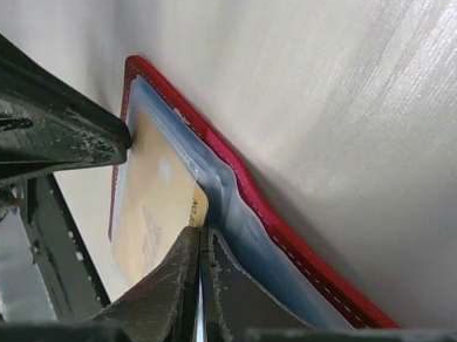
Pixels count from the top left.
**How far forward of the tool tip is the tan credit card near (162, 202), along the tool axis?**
1.9 cm more.

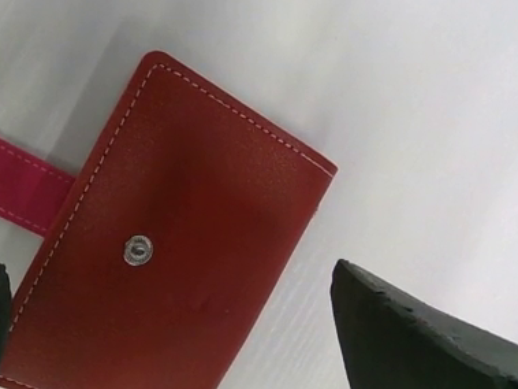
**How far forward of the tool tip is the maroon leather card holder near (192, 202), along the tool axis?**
2.4 cm more.

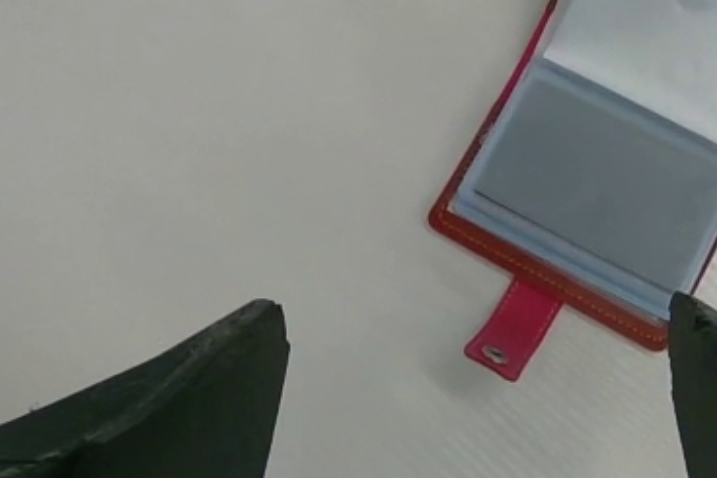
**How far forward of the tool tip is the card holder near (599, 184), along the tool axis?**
11.8 cm more.

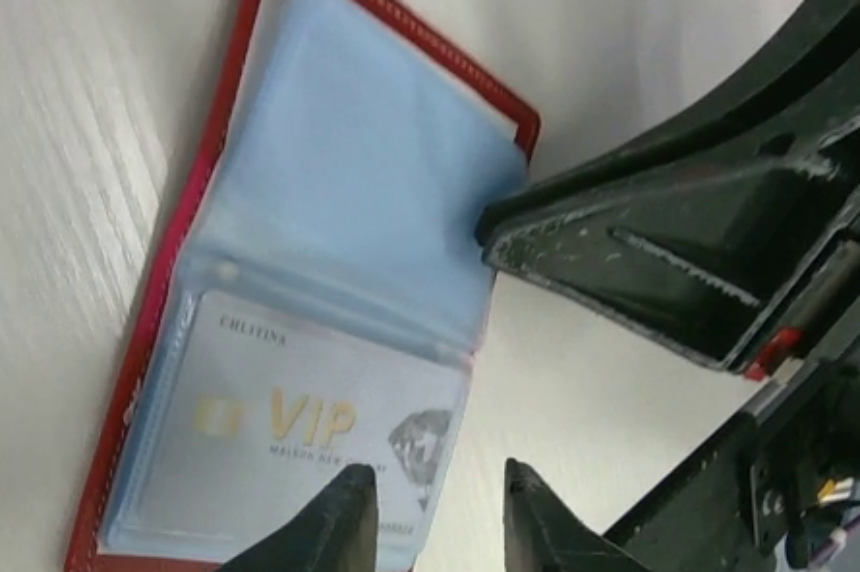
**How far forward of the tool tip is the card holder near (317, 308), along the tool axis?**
5.4 cm more.

